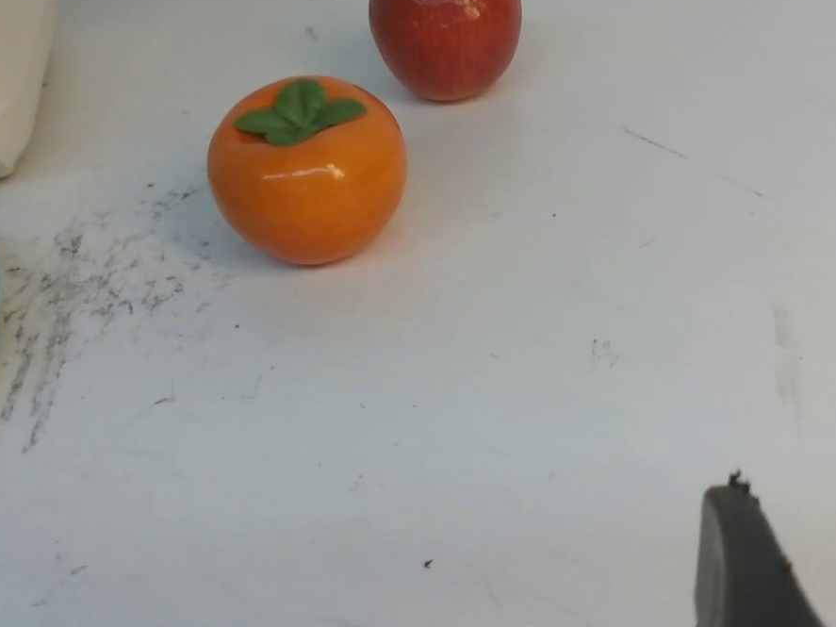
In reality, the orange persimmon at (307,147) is 0.079 meters wide.
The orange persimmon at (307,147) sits 0.332 meters from the camera.
